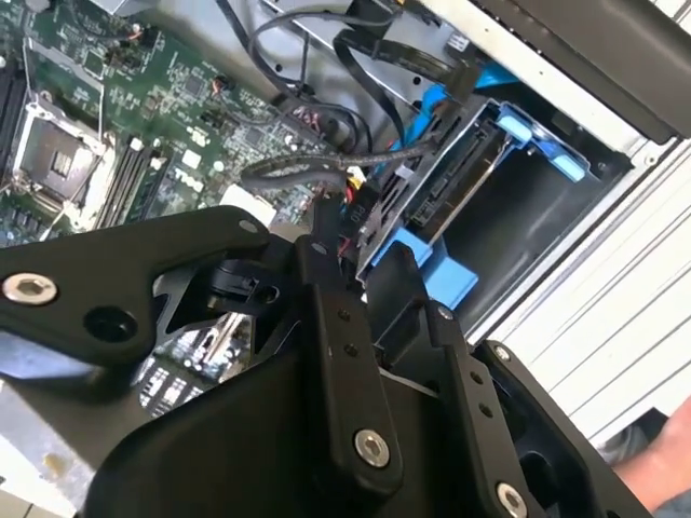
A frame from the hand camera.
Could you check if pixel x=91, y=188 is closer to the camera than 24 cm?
no
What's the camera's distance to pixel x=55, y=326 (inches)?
It's about 2.6 in away.
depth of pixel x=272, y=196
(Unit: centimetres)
Estimated at 36.3 cm.
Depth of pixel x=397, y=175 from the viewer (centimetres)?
I'd estimate 27.1 cm.
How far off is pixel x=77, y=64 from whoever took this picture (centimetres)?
It's 33.5 cm away.
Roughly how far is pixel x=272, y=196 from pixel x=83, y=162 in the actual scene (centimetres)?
Estimated: 16.9 cm.
